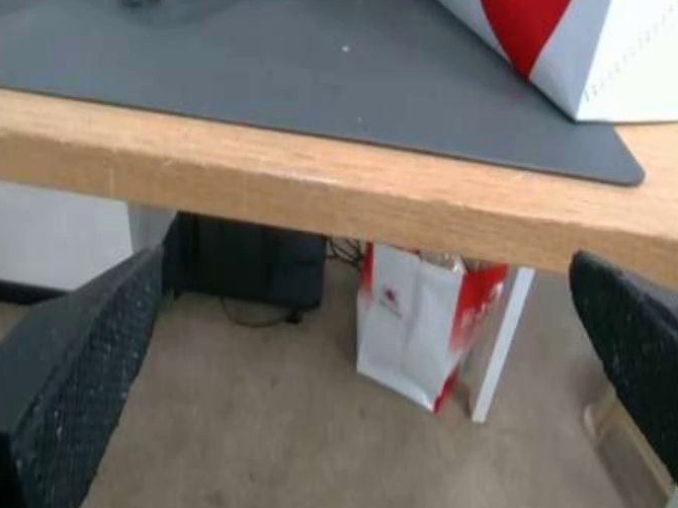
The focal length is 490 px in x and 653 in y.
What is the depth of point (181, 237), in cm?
134.9
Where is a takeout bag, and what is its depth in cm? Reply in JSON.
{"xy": [421, 308], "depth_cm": 105.4}
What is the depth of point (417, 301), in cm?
105.2
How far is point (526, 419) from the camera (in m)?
1.18
